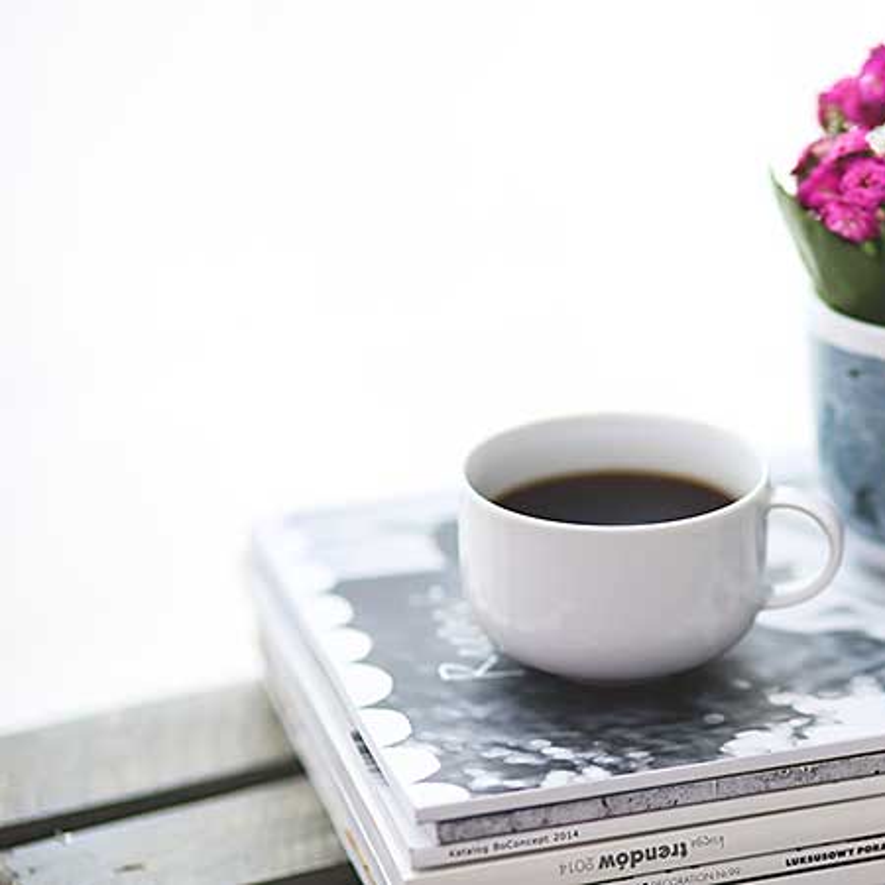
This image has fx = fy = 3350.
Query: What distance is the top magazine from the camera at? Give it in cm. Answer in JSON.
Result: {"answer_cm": 103.8}
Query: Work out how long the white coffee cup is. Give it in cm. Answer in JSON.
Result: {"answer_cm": 11.5}
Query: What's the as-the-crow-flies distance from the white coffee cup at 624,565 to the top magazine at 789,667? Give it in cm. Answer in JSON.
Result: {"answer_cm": 7.5}
